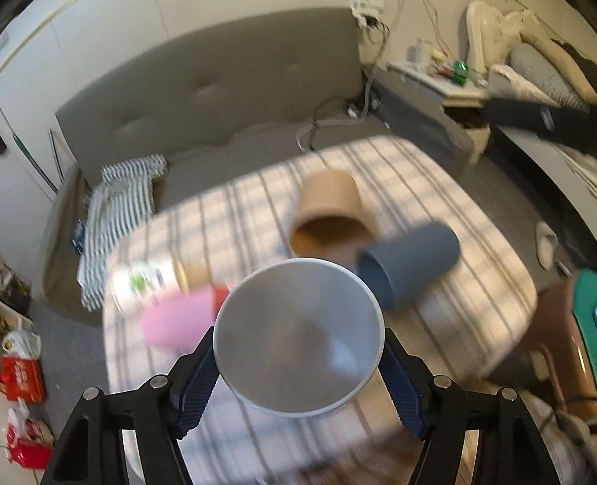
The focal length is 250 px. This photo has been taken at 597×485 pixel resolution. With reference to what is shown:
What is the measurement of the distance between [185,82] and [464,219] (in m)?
0.869

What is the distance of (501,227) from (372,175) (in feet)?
3.143

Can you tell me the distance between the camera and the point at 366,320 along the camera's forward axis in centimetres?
9.8

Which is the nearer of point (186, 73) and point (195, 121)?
point (186, 73)

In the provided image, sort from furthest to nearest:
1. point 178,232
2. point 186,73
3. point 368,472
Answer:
1. point 186,73
2. point 178,232
3. point 368,472

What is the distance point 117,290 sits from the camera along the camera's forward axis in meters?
0.226

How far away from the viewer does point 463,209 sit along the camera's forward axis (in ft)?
1.057

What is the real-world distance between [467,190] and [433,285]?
1.107 metres

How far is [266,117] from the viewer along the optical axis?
84.2cm

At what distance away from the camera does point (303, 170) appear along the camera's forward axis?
0.396 meters

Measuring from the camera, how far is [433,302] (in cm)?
24.8

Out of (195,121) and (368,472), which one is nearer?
(368,472)

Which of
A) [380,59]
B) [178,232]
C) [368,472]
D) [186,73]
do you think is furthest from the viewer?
[380,59]

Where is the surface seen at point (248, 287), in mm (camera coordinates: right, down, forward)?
(-22, 20, 110)

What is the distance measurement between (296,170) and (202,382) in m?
0.364

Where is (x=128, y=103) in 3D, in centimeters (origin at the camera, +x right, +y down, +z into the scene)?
(-57.4, -49.4, 62.4)

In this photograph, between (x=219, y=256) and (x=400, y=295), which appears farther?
(x=219, y=256)

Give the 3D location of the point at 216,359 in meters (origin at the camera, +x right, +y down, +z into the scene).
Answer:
(-0.032, 0.044, 0.086)

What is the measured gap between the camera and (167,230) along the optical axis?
0.354 m

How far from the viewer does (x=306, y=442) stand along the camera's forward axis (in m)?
0.181

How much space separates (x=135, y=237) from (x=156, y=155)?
0.585m

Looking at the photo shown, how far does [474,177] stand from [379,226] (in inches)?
46.15

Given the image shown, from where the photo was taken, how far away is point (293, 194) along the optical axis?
366 millimetres
